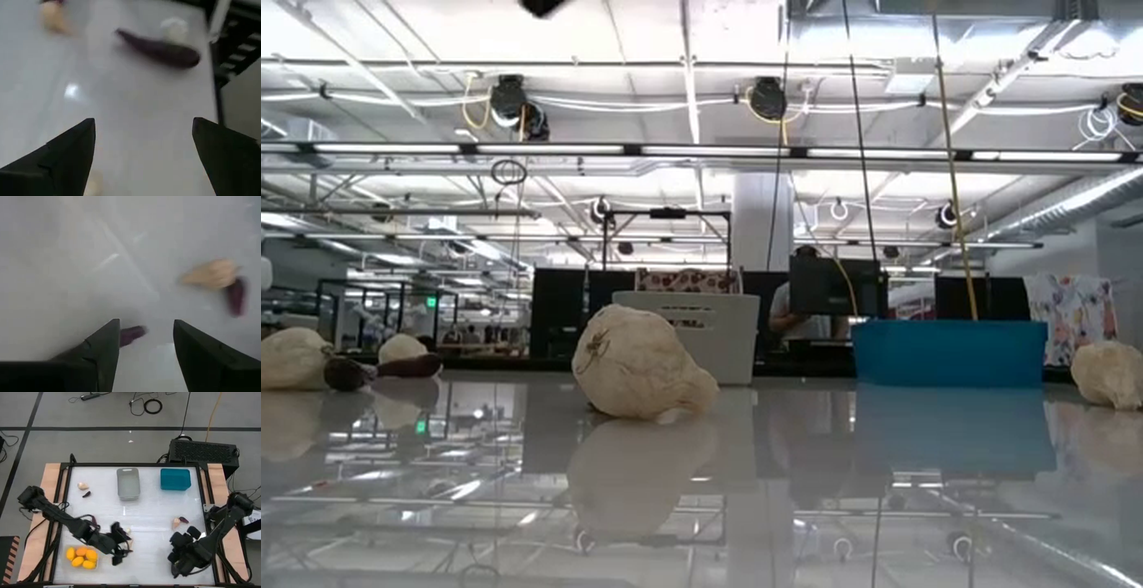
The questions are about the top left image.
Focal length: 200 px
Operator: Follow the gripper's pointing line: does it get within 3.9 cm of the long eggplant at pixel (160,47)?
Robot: no
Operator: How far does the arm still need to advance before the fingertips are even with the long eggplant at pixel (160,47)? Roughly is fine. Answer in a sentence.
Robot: Projected onto the approach axis, the distance from the fingertips to the long eggplant at pixel (160,47) comes to 28 cm.
